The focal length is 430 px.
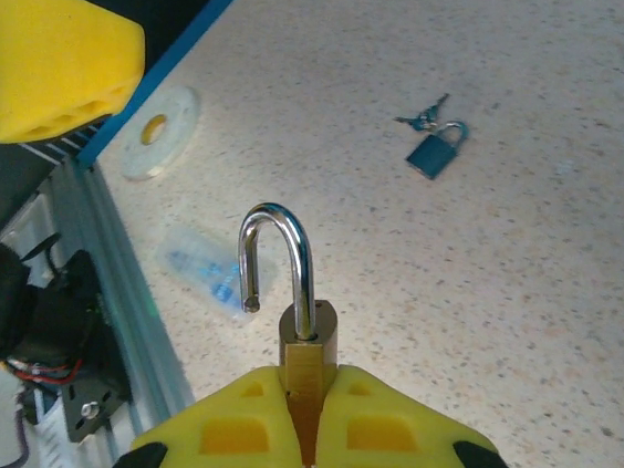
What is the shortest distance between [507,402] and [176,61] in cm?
54.8

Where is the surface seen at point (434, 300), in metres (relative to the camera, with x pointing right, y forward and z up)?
(0.072, 0.257, -0.039)

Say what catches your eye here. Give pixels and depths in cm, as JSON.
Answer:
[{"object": "table", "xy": [522, 297], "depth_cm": 23.3}, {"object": "brass padlock", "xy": [309, 330], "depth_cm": 7.9}, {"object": "teal padlock", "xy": [434, 159], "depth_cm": 28.4}, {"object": "key", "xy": [425, 114], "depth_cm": 30.9}]

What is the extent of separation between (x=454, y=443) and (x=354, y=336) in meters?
0.21

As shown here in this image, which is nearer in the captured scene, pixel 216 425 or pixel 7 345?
pixel 216 425

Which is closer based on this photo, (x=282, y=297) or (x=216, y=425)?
(x=216, y=425)

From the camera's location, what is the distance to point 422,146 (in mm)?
292

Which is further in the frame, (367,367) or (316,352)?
(367,367)

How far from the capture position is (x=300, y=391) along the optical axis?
7.9cm

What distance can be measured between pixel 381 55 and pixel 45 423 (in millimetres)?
453

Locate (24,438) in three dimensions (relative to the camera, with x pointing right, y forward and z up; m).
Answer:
(-0.257, 0.378, -0.183)

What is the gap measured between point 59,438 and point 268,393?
0.40 m

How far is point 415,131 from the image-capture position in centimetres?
31.2

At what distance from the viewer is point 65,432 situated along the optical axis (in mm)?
380

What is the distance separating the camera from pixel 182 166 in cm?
45.1

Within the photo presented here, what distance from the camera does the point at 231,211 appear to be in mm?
381

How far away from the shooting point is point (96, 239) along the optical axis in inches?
18.87

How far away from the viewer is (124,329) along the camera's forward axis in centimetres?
39.2
